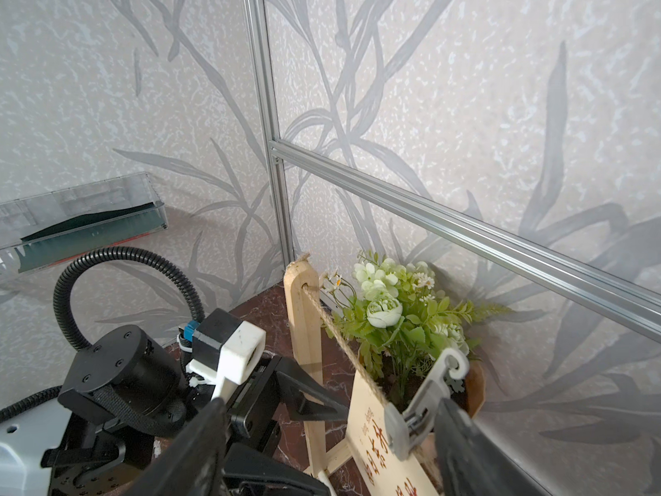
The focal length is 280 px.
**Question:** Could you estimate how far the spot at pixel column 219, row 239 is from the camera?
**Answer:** Depth: 76.4 cm.

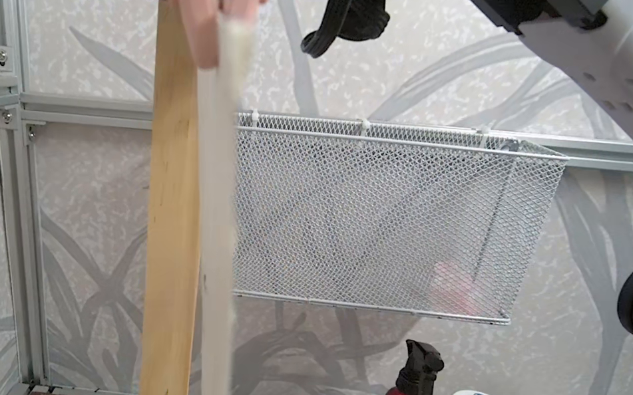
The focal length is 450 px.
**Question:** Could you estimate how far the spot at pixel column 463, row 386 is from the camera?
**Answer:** Depth: 71.1 cm.

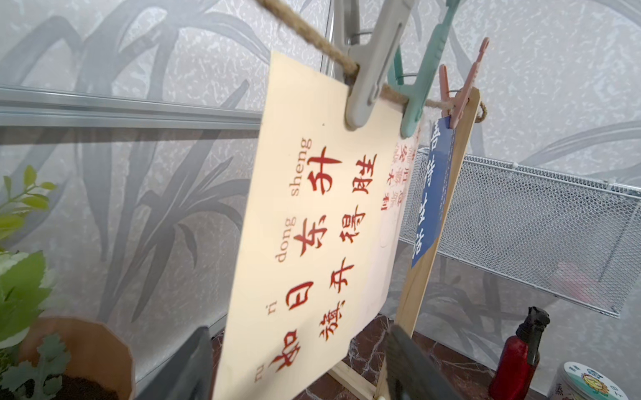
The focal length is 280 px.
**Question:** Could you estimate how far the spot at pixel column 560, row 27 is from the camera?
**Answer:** Depth: 53.0 cm.

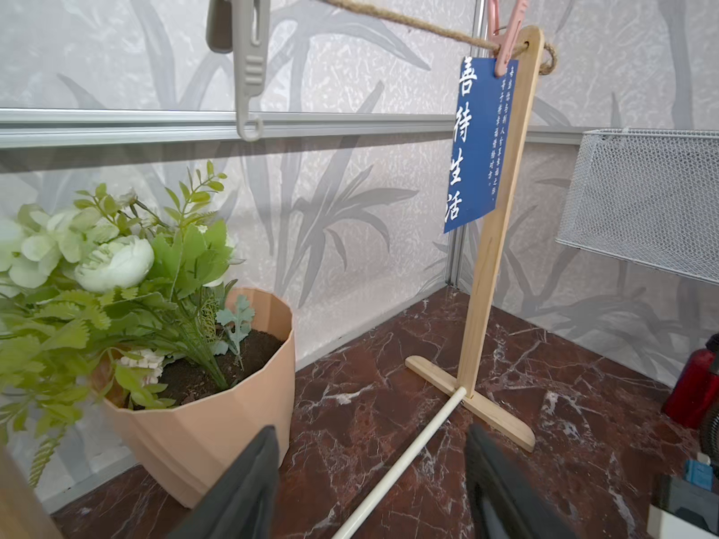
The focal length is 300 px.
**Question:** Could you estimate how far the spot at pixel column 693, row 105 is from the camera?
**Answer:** Depth: 45.2 cm.

